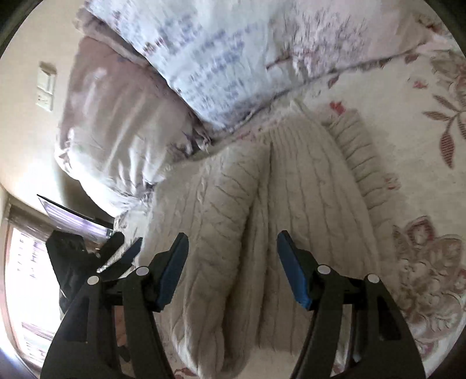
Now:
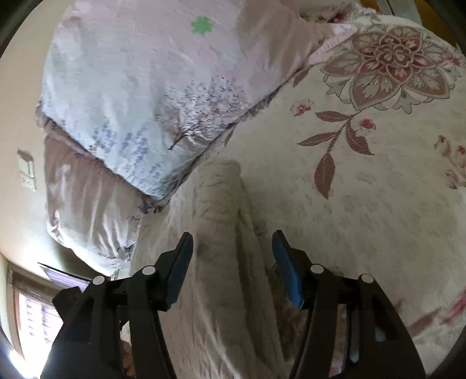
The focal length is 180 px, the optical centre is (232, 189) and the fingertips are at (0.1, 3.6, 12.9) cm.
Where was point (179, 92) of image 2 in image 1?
[310, 9]
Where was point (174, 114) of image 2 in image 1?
[292, 29]
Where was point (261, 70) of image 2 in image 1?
[390, 33]
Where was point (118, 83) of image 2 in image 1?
out of view
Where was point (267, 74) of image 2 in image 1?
[392, 40]
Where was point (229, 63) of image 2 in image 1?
[368, 11]
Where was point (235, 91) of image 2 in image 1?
[364, 39]
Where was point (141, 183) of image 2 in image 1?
[204, 102]
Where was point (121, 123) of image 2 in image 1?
[217, 16]
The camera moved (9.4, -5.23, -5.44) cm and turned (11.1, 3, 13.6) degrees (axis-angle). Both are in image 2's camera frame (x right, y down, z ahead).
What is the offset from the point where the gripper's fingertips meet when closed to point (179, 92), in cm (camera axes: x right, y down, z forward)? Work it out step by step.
Same point in image 1: (310, 9)
Lens distortion: too large to triangulate
Estimated depth ≈ 18.7 cm
Right of the camera ≈ -6.4 cm
Down from the camera ≈ -11.7 cm
From the fingertips = (right, down, depth) − fingertips = (-6.4, -11.7, 18.7) − (0.1, 3.6, 12.9) = (-6.5, -15.3, 5.8) cm
Between the fingers? no
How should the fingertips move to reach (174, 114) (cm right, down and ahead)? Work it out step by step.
Same point in image 1: (292, 29)
Lens distortion: too large to triangulate
Estimated depth ≈ 21.2 cm
Right of the camera ≈ -7.5 cm
Down from the camera ≈ -9.9 cm
From the fingertips = (right, down, depth) − fingertips = (-7.5, -9.9, 21.2) − (0.1, 3.6, 12.9) = (-7.6, -13.5, 8.3) cm
Between the fingers? no
